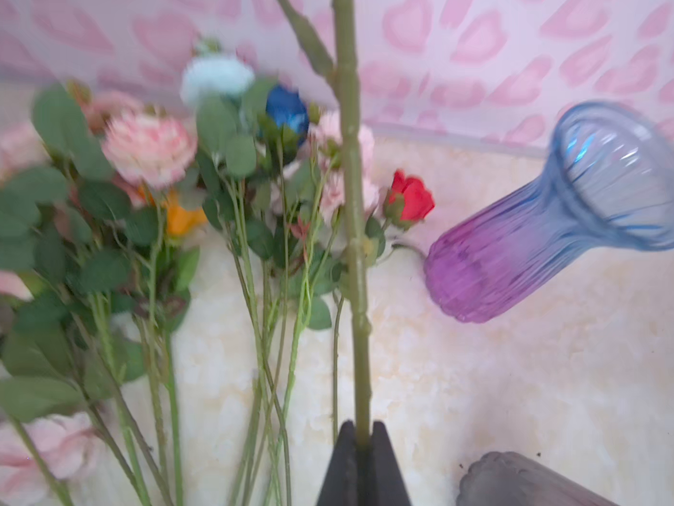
(1) Distance, point 44,78 to point 52,477?
[1] 40.3 in [2] 26.0 in [3] 62.4 in [4] 16.7 in
Solution: 4
(2) Distance, point 23,28 to point 88,311?
[1] 6.3 in [2] 12.5 in
Solution: 2
(3) Distance, point 502,139 to point 440,469?
[1] 38.7 in [2] 17.6 in [3] 57.5 in [4] 26.1 in
Solution: 2
(4) distance from camera to point 44,78?
[1] 32.3 in [2] 16.9 in
Solution: 2
(5) What's the camera depth reading for point 88,311?
[1] 11.6 in [2] 23.9 in
Solution: 1
